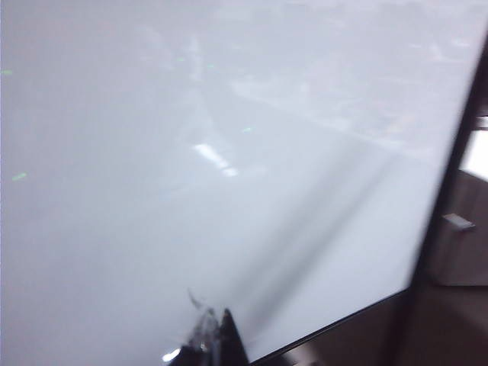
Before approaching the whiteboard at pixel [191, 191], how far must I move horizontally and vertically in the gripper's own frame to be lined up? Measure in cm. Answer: Left: 6 centimeters, then down: 12 centimeters.
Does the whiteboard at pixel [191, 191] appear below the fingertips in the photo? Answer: No.
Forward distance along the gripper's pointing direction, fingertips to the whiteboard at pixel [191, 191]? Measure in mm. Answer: 279 millimeters.
